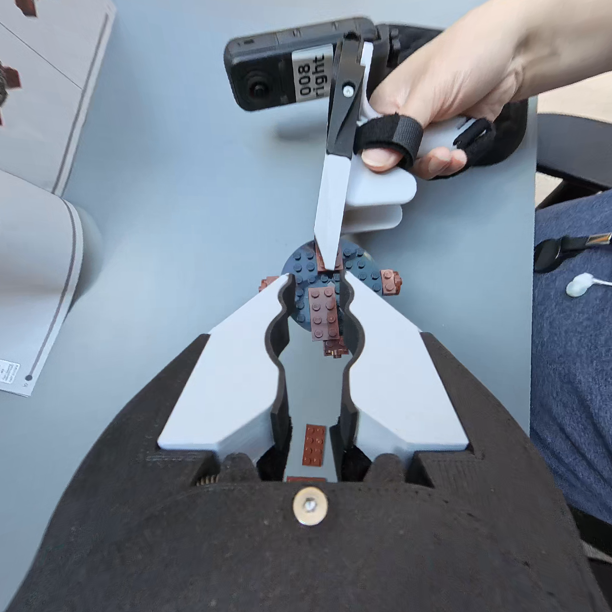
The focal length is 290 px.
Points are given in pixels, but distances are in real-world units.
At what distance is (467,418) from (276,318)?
63 millimetres

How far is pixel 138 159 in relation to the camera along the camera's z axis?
0.275 metres

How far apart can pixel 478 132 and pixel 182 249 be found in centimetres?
24.6

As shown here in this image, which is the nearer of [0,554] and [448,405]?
[448,405]

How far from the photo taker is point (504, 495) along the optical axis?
5.3 centimetres

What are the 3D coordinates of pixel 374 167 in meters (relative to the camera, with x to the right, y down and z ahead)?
(0.041, -0.083, 0.172)

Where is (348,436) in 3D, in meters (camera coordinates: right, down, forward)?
(0.012, 0.035, 0.078)

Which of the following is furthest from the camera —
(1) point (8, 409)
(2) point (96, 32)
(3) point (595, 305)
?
(2) point (96, 32)

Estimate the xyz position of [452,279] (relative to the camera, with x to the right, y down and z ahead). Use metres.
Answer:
(0.137, -0.024, 0.265)

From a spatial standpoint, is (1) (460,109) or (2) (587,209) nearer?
(1) (460,109)

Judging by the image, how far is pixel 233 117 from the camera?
280 mm

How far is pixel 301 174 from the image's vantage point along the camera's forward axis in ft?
0.902

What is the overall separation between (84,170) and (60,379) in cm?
18.4

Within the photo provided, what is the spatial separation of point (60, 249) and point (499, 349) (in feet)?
1.244

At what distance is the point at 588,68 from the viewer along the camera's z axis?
0.597ft

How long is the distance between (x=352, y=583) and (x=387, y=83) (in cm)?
24.7

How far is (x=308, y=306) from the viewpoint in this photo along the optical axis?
7.00 inches

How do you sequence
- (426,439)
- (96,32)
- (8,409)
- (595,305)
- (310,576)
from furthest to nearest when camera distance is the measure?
(96,32), (8,409), (595,305), (426,439), (310,576)

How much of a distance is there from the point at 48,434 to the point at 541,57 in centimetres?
44.5

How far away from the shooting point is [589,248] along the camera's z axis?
0.778 feet

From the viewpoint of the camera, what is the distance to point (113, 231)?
26.8cm

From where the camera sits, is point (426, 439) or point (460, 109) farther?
point (460, 109)

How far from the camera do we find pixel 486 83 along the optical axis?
0.168 metres
